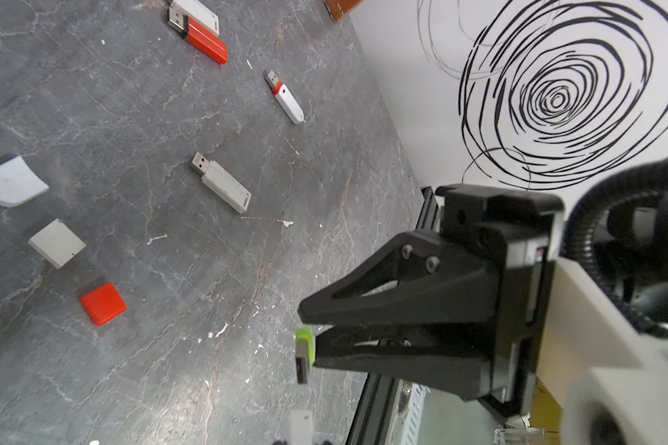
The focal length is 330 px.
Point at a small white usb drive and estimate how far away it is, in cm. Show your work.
Location: (224, 185)
Edge pixels: (193, 158), (247, 204)
Apparent span = √((247 - 193)² + (204 - 158)²) = 71 px
Actual span ≈ 5.2 cm
Distance from the camera = focal length × actual span / apparent span = 330 × 5.2 / 71 = 24.2 cm
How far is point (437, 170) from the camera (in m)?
0.683
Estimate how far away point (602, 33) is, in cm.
48.0
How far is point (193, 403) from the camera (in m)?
0.209
